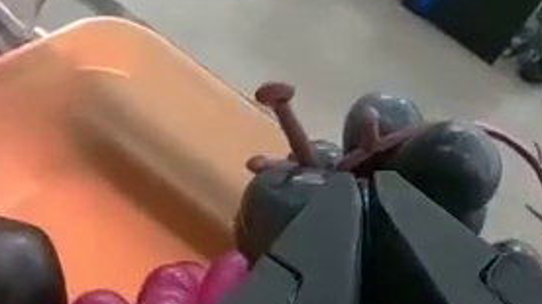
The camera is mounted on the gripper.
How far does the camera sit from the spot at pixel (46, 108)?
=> Roughly 0.21 metres.
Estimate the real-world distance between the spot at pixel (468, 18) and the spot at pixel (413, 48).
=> Roughly 0.28 metres.
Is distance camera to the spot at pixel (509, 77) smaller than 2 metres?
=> Nope.
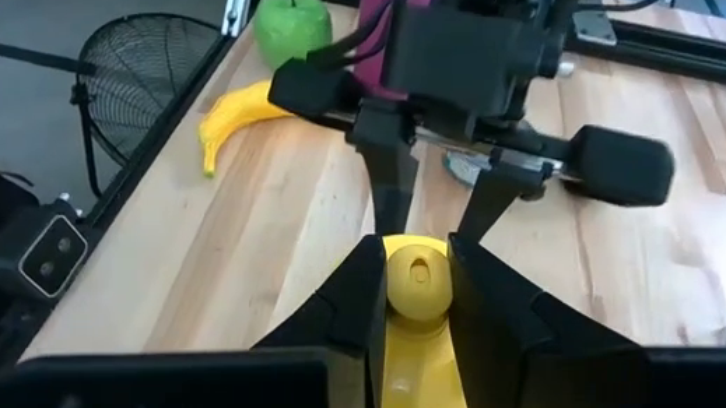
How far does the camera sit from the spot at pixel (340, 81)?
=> Roughly 0.22 metres.
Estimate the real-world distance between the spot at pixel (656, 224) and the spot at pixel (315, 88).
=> Roughly 0.35 metres.
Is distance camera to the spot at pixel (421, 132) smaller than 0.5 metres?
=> Yep.
